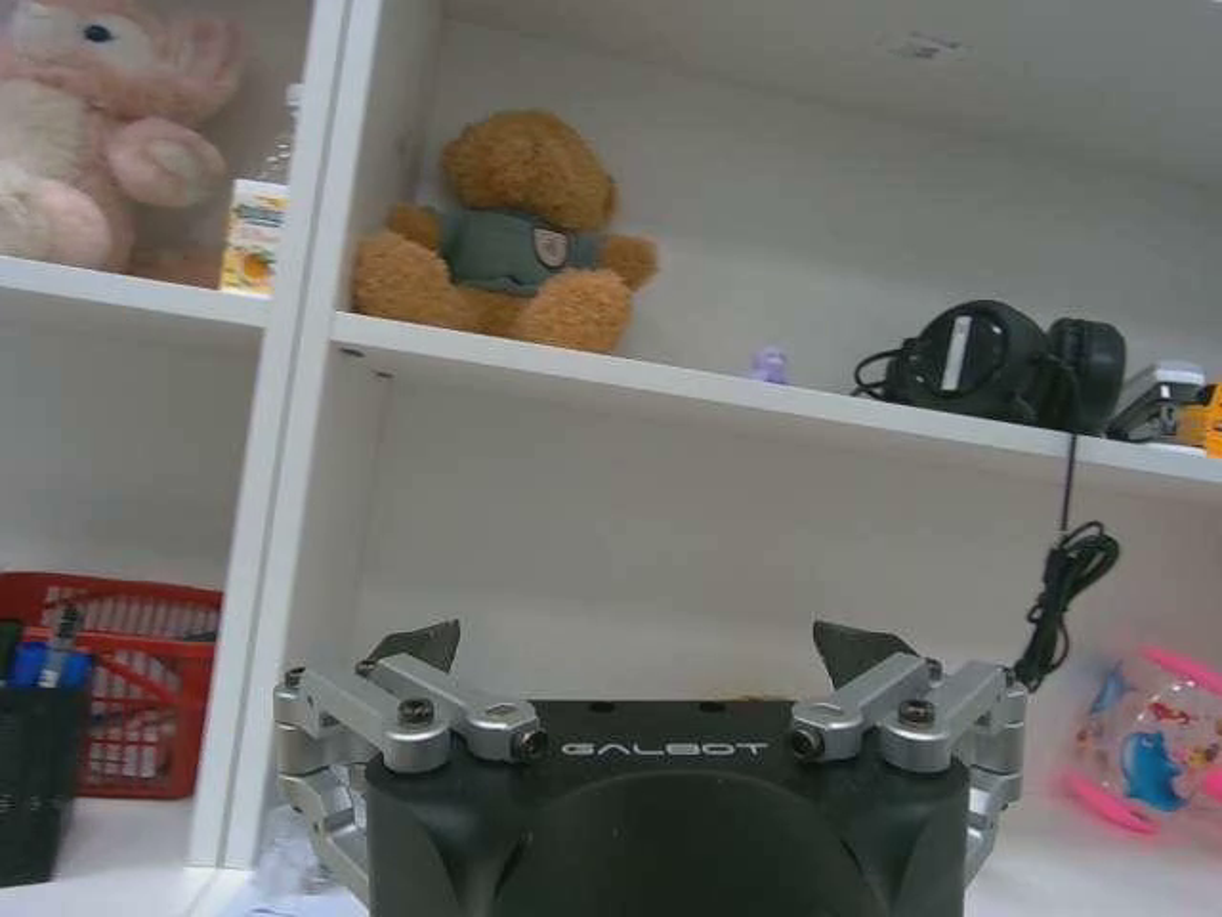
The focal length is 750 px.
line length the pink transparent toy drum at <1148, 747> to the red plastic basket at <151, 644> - 85.2 centimetres.
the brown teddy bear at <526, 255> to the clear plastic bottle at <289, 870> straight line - 46.2 centimetres.
